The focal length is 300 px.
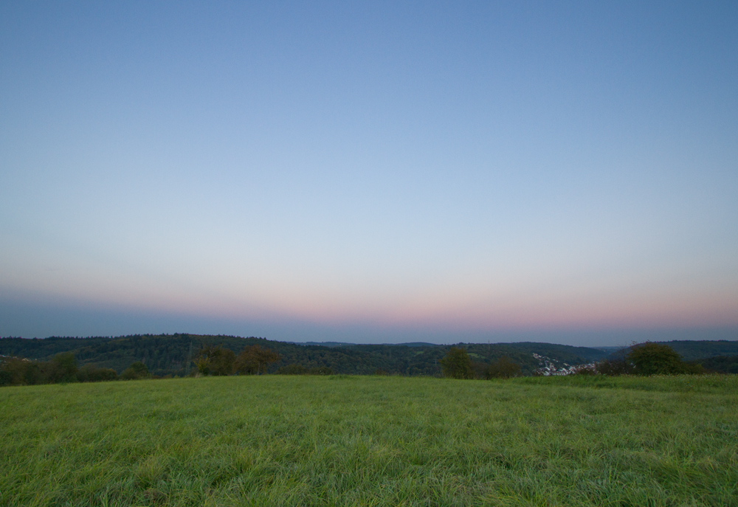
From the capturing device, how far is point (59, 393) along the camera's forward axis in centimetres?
1079

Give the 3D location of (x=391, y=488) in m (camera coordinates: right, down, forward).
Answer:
(0.20, 2.04, 2.64)

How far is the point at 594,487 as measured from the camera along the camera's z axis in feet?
8.45

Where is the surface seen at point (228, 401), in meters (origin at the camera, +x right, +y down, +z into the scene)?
(-3.82, 4.01, 8.23)

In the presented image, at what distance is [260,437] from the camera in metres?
4.23

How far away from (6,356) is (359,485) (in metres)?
69.3

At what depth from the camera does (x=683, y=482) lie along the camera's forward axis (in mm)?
2674

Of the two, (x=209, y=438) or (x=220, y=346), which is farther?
(x=220, y=346)

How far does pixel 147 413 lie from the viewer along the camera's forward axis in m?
6.12

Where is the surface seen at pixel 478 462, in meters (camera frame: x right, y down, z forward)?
(1.19, 2.28, 3.30)

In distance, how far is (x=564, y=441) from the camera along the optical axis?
3922 millimetres

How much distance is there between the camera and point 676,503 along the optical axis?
2.31m

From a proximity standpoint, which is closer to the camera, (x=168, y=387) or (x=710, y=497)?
(x=710, y=497)

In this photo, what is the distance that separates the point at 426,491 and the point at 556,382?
2015 centimetres

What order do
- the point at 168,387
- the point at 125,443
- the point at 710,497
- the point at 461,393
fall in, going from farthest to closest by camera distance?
the point at 168,387 → the point at 461,393 → the point at 125,443 → the point at 710,497

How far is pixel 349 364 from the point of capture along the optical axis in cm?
7212

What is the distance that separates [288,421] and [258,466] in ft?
7.75

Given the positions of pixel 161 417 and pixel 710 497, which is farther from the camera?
pixel 161 417

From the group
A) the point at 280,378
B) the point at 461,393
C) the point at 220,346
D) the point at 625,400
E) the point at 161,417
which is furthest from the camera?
the point at 220,346

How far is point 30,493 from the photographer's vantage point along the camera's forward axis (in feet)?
8.30

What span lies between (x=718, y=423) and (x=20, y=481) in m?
8.98

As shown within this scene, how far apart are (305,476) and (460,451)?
189 centimetres

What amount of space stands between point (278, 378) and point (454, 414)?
1850cm
